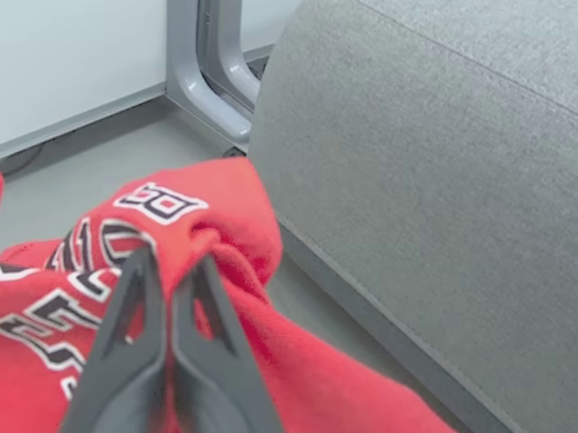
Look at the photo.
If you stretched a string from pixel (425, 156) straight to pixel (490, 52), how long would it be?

3.0 in

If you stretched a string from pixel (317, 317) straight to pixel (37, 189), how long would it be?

15.3 in

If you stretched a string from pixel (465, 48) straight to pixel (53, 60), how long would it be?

18.0 in

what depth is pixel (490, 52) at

16.3 in

